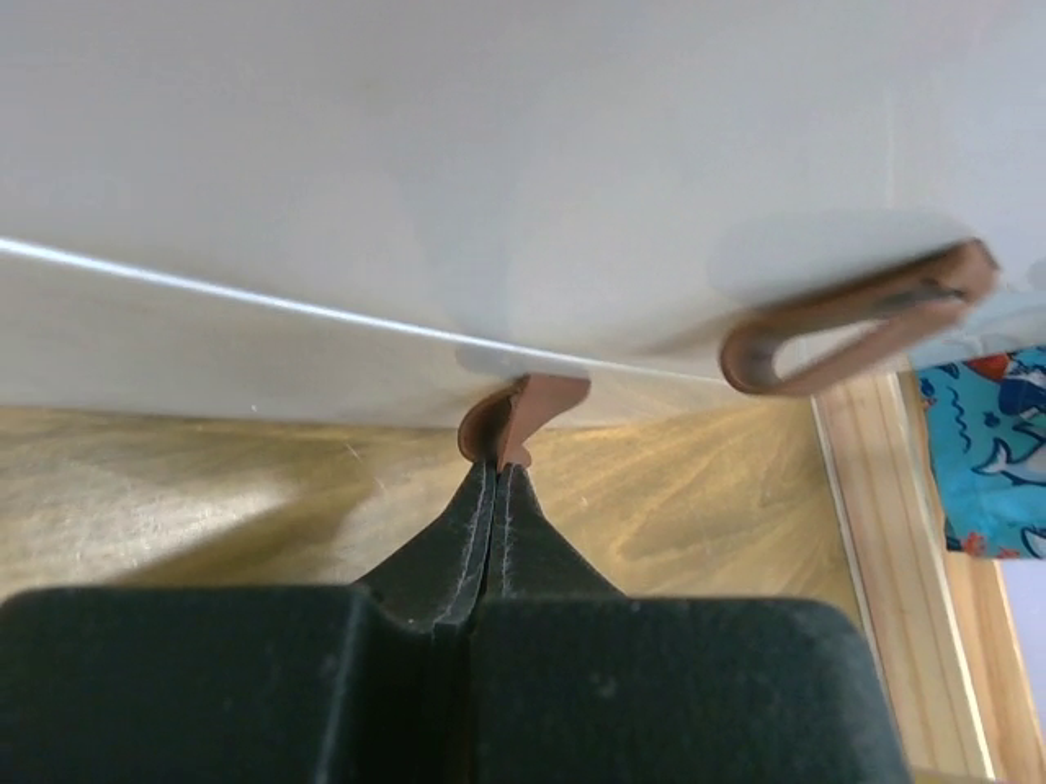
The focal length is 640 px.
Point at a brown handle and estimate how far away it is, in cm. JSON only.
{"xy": [927, 294], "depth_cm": 8.0}
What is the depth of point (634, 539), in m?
0.254
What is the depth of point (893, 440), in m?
0.406
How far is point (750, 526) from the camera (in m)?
0.332
